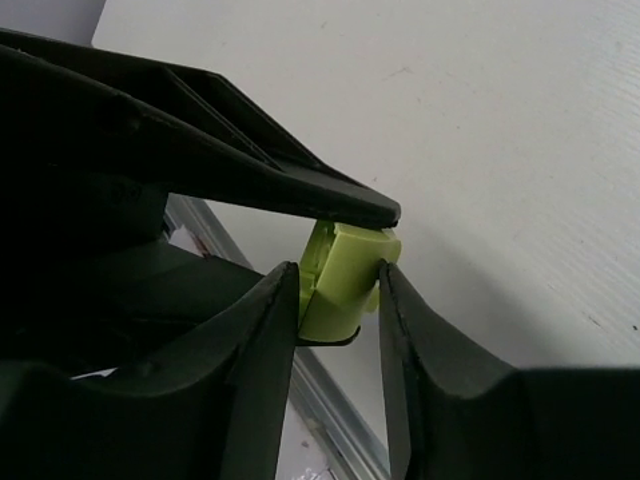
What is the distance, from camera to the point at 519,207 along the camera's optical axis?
0.29 meters

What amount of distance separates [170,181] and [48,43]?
1.59 inches

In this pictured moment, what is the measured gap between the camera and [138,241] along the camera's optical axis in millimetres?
180

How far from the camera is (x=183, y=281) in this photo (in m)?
0.16

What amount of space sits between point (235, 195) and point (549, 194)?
0.21 metres

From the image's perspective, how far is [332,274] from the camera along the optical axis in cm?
14.1

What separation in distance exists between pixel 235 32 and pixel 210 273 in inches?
15.83

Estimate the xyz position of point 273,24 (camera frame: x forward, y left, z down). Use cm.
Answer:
(46.7, 4.2, -19.4)

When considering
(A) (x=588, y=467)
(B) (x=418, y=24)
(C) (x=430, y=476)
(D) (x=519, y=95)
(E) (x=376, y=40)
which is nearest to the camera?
(A) (x=588, y=467)

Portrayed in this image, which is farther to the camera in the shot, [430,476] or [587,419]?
[430,476]

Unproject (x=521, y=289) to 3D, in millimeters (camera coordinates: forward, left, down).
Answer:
(288, -113, 28)

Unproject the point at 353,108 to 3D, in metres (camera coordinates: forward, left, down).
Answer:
(0.390, -0.025, -0.099)

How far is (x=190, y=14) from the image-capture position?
57.3 cm

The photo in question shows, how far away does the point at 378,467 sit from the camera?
1.156 ft

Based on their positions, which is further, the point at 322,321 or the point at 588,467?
the point at 322,321

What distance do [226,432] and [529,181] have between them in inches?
10.08

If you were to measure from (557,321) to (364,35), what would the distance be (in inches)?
9.74

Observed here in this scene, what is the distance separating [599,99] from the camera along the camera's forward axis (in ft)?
0.86

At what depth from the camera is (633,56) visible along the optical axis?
0.823 ft

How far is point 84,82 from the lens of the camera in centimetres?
10.9

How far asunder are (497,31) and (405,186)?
0.11 metres

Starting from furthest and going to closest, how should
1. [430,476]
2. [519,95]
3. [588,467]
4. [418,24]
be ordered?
1. [418,24]
2. [519,95]
3. [430,476]
4. [588,467]

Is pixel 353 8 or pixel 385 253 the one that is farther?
pixel 353 8
